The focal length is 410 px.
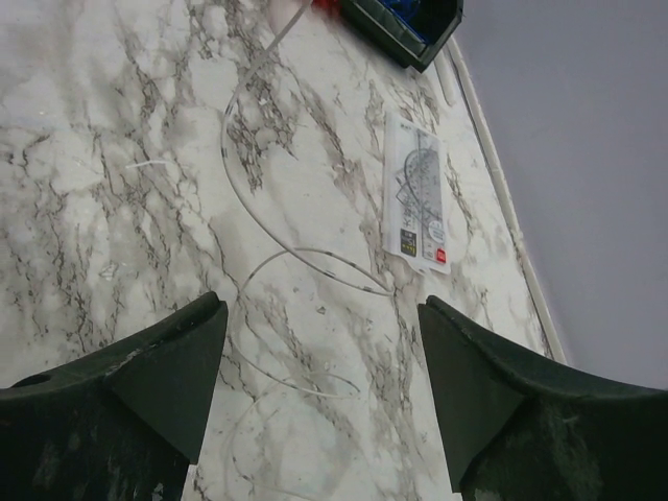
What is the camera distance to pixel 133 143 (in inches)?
10.87

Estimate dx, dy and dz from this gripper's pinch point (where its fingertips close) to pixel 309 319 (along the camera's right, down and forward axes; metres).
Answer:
(-0.015, 0.030, 0.155)

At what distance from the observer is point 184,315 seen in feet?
0.42

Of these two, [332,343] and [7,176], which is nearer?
[7,176]

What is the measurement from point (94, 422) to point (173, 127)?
268 mm

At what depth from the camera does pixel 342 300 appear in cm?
32.6

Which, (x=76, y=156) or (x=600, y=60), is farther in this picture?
(x=600, y=60)

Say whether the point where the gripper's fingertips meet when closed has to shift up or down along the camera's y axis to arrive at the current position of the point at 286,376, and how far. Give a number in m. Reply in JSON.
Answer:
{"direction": "down", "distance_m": 0.064}

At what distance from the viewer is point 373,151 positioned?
1.344 ft

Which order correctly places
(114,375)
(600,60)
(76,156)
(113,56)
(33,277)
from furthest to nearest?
(600,60) → (113,56) → (76,156) → (33,277) → (114,375)

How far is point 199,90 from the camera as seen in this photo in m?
0.32

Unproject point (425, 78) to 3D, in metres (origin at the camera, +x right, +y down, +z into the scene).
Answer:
(0.111, -0.220, 0.513)

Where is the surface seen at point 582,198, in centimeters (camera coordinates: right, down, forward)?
(28.2, -6.3, 46.6)

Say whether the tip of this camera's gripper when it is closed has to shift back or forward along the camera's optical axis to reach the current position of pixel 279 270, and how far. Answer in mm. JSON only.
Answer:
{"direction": "forward", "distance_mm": 155}

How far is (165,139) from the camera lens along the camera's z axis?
0.29m

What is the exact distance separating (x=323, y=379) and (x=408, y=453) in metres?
0.09

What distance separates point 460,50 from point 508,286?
0.37 m

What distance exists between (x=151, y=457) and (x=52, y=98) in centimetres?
26.0

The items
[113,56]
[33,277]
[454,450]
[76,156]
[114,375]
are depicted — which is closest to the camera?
[114,375]

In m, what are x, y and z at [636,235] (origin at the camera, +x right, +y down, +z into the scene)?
(0.312, -0.019, 0.422)

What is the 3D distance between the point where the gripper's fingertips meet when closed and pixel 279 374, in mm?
146

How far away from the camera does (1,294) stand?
20.9 cm

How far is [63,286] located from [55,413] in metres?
0.20

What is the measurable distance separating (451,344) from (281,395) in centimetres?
19.0

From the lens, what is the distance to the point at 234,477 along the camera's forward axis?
9.42 inches

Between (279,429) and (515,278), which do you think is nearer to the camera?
(279,429)

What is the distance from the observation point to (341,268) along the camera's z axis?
1.104ft
